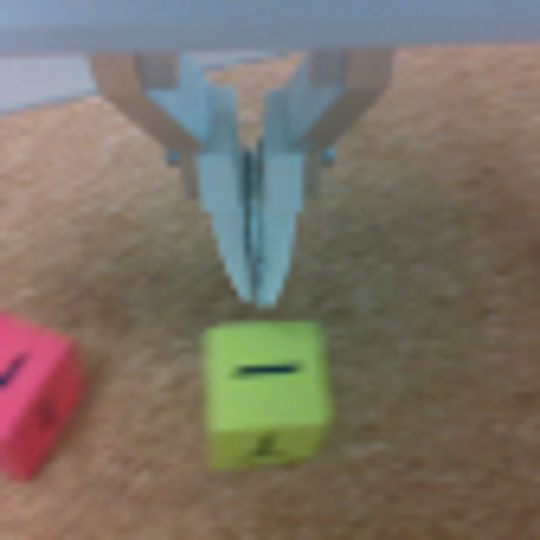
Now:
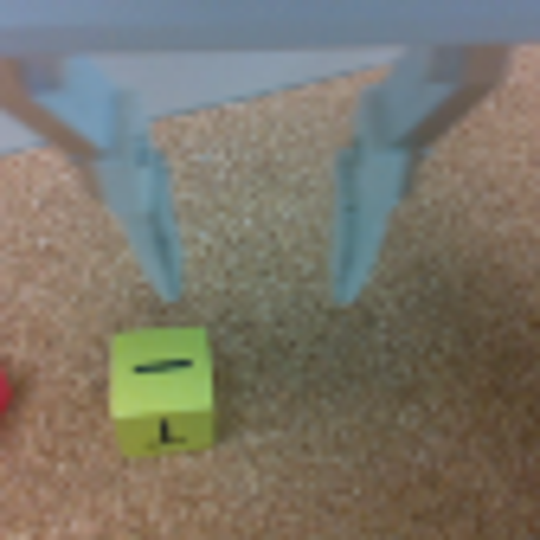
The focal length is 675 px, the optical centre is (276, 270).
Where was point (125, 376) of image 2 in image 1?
[225, 379]
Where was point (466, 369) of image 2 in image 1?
out of view
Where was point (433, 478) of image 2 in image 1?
out of view
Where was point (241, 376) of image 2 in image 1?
[339, 377]
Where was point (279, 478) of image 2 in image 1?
[389, 502]
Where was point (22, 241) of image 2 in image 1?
[86, 205]
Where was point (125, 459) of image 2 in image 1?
[213, 470]
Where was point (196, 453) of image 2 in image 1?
[293, 466]
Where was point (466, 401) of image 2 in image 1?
out of view
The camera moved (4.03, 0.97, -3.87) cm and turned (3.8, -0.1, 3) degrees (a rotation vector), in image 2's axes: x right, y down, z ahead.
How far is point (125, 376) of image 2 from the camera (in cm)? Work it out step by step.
Same point in image 1: (225, 379)
Lens distortion: small
Corrected for the turn = (225, 379) rotated by (-3.8, 0.1, -3) degrees = (233, 428)
Disparity in x = 233 - 125 = 108 px
Pixels from centre = 233 - 276 = -43 px
Depth = (focal length * move right - pixels from centre * move ahead) / disparity = (675 * 4.03 - (-43) * (-3.87)) / 108 = (2720.25 - 166.41) / 108 = 2553.84 / 108 = 23.6 cm
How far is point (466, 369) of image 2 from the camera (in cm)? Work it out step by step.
Same point in image 1: out of view, so can't triangulate
Depth ≈ 28.8 cm
